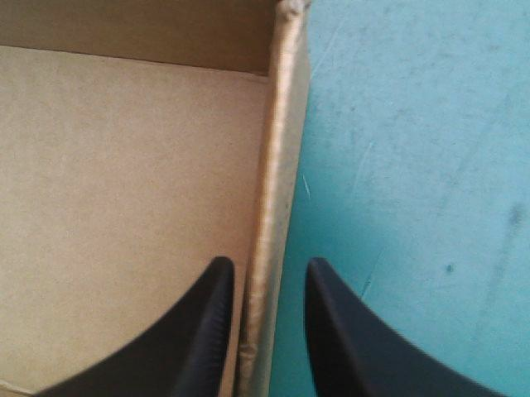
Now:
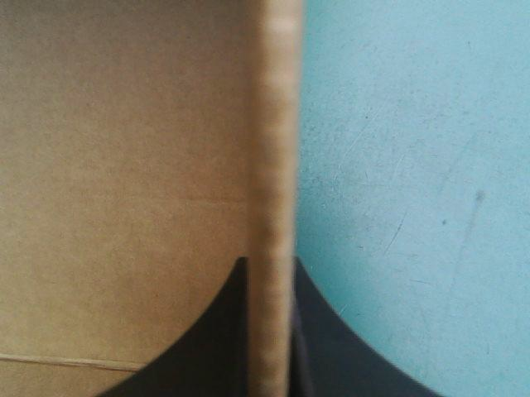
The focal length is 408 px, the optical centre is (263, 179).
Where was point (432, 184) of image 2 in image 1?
[426, 197]
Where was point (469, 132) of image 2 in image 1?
[498, 89]
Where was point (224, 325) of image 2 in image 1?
on the gripper
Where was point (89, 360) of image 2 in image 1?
out of view
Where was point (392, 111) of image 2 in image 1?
[347, 53]
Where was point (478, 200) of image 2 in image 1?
[512, 225]
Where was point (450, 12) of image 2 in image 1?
out of view
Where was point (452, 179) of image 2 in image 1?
[464, 185]
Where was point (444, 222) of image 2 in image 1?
[449, 268]
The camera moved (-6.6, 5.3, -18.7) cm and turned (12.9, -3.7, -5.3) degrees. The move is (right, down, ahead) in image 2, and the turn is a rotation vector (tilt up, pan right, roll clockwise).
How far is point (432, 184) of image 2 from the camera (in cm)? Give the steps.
Match in image 1: (426, 197)
Lens distortion: small
With the camera's turn undone = (426, 197) rotated by (-12.9, 3.7, 5.3) degrees = (458, 311)
Parallax in y = 311 - 184 = 127 px
Pixels from centre = 311 - 179 = 132 px
Depth = (focal length * move down - pixels from centre * move ahead) / parallax = (408 * 5.3 - 132 * (-18.7)) / 127 = (2162.4 - (-2468.4)) / 127 = 4630.8 / 127 = 36.5 cm
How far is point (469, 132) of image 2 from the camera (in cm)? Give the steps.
Match in image 1: (498, 89)
Lens distortion: small
With the camera's turn undone = (498, 89) rotated by (-12.9, 3.7, 5.3) degrees = (533, 204)
Parallax in y = 204 - 132 = 72 px
Pixels from centre = 204 - 179 = 25 px
Depth = (focal length * move down - pixels from centre * move ahead) / parallax = (408 * 5.3 - 25 * (-18.7)) / 72 = (2162.4 - (-467.5)) / 72 = 2629.9 / 72 = 36.5 cm
